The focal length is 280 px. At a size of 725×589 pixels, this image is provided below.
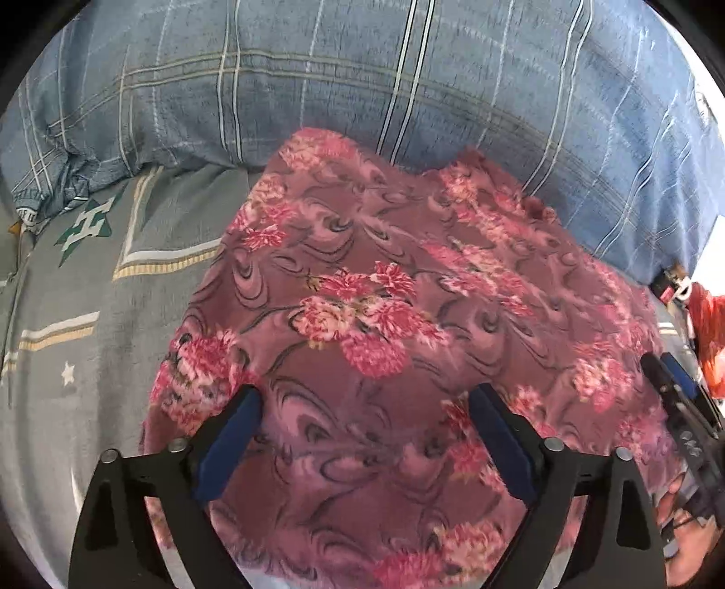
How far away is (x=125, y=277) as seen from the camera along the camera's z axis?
0.13 meters

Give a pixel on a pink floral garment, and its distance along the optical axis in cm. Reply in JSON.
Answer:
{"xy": [363, 317], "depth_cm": 12.6}

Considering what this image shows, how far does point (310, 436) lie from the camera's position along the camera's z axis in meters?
0.10

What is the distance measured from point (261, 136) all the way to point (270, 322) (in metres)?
0.19

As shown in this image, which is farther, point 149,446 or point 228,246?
point 228,246

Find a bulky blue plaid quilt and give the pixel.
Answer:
(363, 82)

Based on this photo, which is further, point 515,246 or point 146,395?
point 515,246

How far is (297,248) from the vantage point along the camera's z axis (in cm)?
14.1

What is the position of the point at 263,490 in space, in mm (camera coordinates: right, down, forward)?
(-39, 71, 85)

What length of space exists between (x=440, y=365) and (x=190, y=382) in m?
0.11

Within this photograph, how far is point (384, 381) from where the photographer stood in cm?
11.2

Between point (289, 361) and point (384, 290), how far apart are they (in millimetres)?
58

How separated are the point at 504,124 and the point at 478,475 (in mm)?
300

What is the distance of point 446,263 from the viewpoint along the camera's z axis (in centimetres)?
16.2

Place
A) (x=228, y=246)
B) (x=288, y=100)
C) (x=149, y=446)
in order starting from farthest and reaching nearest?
(x=288, y=100) → (x=228, y=246) → (x=149, y=446)

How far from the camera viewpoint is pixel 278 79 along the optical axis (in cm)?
16.9

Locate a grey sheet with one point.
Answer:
(68,431)

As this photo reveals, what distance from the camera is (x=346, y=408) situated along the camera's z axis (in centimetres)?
10.4

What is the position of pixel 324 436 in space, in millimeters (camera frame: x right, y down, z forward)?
(-16, 50, 99)

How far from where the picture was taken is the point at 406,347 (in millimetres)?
122
